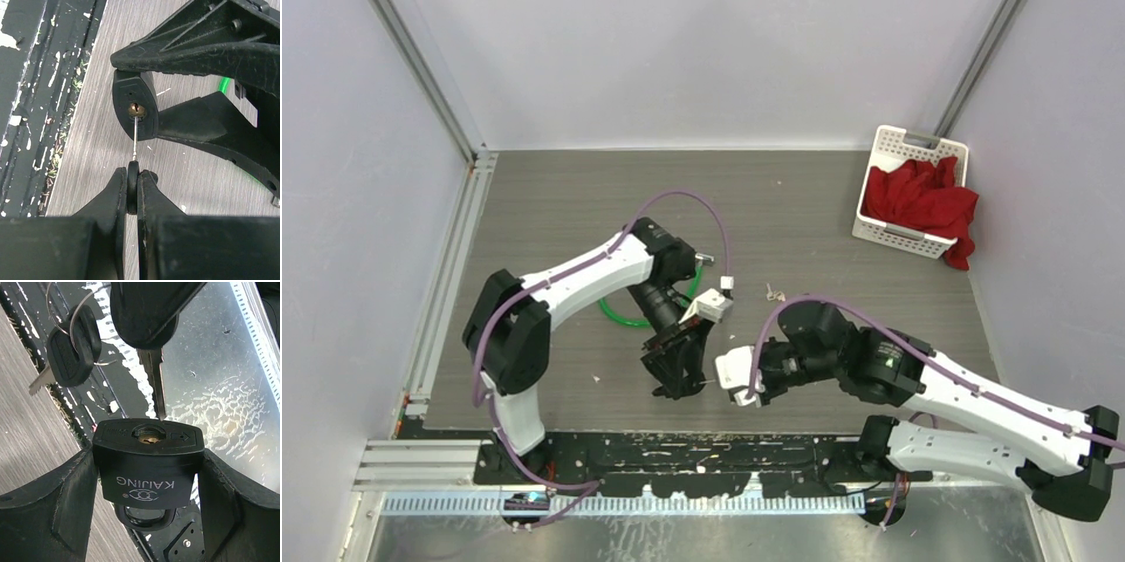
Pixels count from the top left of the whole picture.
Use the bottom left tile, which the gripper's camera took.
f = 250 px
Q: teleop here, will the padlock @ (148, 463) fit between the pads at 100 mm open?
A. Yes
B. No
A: A. Yes
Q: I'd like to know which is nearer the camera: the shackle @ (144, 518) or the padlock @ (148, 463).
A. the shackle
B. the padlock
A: B. the padlock
